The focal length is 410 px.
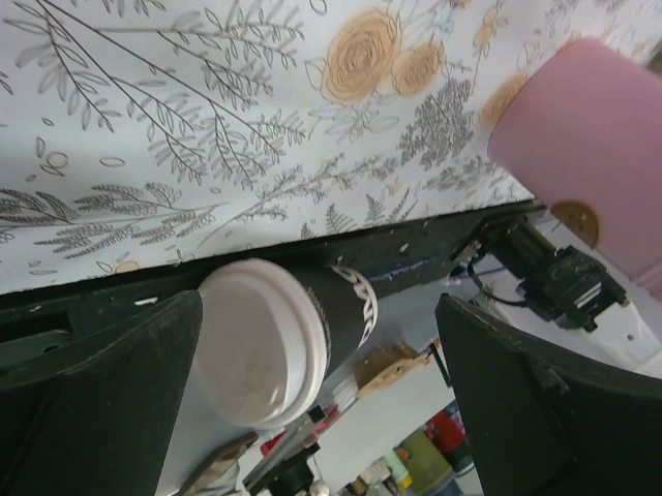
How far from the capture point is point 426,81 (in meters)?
0.207

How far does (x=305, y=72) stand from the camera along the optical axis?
15.9cm

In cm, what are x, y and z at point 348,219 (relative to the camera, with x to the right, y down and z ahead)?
(1.7, -2.1, 27.0)

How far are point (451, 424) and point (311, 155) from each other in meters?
3.159

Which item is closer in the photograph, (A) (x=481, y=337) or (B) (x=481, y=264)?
(A) (x=481, y=337)

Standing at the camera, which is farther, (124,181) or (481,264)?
(481,264)

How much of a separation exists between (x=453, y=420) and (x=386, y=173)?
3111mm

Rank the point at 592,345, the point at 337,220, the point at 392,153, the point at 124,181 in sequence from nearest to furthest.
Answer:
1. the point at 124,181
2. the point at 392,153
3. the point at 337,220
4. the point at 592,345

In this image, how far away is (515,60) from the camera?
242 mm

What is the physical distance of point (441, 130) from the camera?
253 millimetres

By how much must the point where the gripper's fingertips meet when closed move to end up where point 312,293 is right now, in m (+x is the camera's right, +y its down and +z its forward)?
(-0.004, 0.004, 0.058)

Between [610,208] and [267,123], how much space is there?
0.220 metres

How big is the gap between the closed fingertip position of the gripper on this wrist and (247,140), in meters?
0.073

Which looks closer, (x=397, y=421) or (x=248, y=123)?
(x=248, y=123)

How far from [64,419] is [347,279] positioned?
0.193 metres

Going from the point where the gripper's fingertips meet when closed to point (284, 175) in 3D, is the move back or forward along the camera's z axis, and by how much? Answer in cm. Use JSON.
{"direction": "forward", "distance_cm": 5.0}

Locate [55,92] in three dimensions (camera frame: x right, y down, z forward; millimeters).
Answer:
(-75, -45, 113)

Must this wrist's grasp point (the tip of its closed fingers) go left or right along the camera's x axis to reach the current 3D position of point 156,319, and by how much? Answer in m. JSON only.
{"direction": "left", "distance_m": 0.044}

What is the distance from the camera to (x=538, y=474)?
80mm

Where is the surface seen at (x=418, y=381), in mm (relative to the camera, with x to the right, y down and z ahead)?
(592, 806, 2506)

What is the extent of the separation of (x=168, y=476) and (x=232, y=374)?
1.412ft

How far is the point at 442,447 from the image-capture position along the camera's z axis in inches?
110.93

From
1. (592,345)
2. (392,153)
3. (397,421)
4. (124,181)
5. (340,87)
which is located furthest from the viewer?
(397,421)

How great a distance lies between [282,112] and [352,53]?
0.121ft

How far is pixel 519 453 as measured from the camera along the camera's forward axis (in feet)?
0.288

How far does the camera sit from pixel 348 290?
0.797ft

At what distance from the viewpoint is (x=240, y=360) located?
0.660 ft
